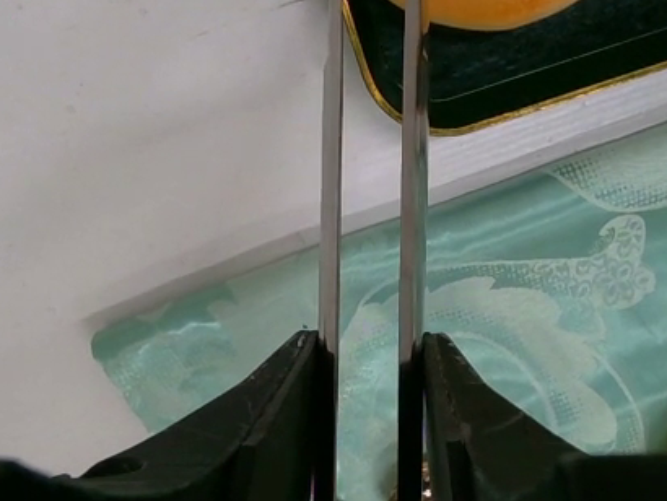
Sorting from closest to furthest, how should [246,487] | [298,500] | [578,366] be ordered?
1. [246,487]
2. [298,500]
3. [578,366]

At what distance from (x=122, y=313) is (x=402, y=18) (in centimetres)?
15.9

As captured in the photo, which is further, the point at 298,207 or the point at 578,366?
the point at 578,366

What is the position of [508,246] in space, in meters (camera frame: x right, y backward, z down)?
(0.071, -0.253, -0.002)

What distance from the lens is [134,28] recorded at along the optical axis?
234 mm

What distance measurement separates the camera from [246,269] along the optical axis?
0.260m

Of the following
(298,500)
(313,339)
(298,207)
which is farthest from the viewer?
(298,207)

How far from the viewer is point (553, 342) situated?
10.71 inches

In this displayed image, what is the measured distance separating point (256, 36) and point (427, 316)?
12.7cm

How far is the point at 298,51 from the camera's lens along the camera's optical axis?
9.32 inches

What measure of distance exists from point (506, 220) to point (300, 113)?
0.090m

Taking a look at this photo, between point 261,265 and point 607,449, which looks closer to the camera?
point 261,265

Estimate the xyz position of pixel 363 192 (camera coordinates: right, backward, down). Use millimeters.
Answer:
(12, -254, -23)

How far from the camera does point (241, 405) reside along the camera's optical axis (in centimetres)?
9.9

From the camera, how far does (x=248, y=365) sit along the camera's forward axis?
0.268 meters

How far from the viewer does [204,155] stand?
0.248 meters

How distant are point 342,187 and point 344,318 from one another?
0.053m

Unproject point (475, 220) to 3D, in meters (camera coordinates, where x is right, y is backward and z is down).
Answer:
(0.057, -0.249, -0.012)

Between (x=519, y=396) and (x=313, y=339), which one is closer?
(x=313, y=339)

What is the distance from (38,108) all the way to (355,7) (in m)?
0.120

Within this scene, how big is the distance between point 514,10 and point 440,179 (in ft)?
0.244

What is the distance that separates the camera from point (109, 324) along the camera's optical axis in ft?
0.879

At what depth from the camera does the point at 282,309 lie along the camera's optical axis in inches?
10.20
